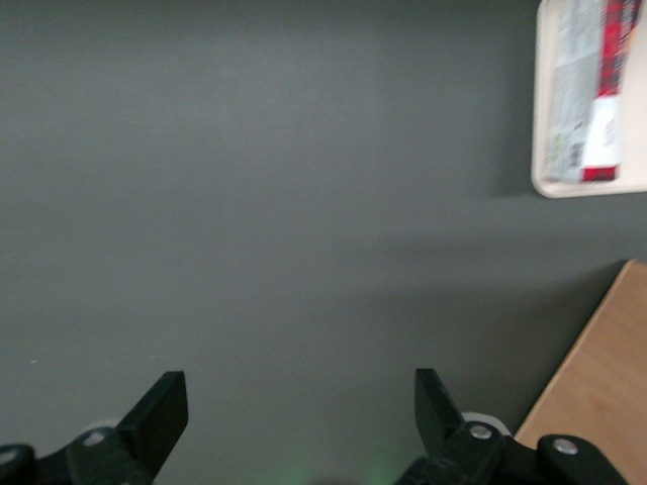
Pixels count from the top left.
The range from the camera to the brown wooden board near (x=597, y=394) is 52.0 centimetres.
